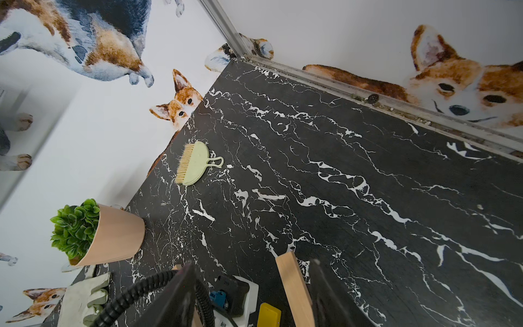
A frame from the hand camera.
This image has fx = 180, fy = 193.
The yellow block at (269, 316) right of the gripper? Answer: yes
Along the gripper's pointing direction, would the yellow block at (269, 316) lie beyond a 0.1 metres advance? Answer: no
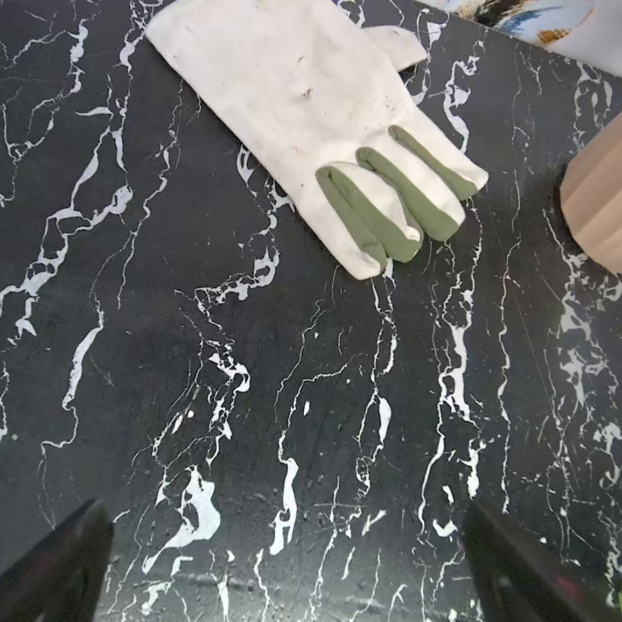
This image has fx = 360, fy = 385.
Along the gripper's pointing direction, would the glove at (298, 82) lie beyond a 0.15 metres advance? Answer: yes
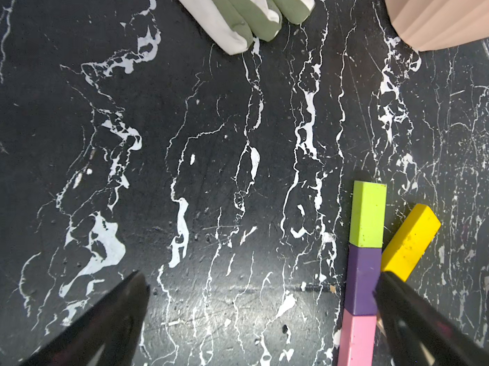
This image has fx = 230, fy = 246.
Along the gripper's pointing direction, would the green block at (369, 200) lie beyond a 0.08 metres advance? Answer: yes
